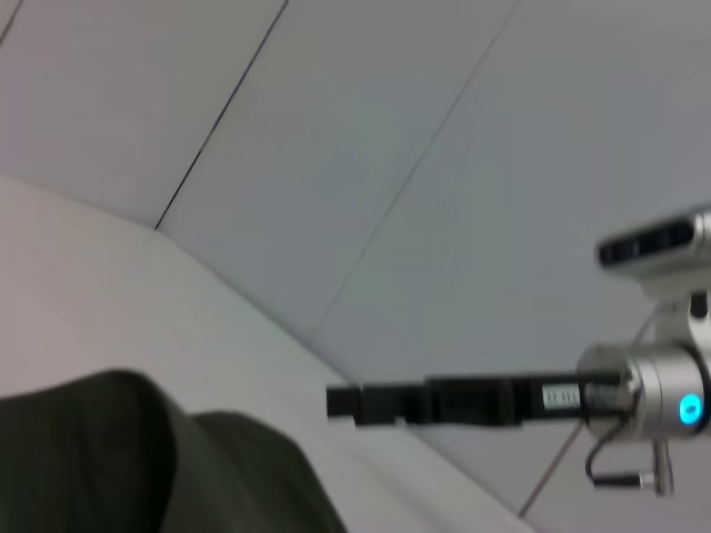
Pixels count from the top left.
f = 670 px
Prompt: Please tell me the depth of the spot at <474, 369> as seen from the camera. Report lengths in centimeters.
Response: about 89.2 centimeters

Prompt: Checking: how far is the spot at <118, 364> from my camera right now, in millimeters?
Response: about 573 millimeters

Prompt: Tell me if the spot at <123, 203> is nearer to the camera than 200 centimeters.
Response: yes

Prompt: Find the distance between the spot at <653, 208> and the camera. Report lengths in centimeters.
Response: about 82.7 centimeters

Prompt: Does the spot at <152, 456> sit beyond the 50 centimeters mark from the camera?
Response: no

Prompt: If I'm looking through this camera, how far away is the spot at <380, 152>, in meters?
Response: about 1.036 meters

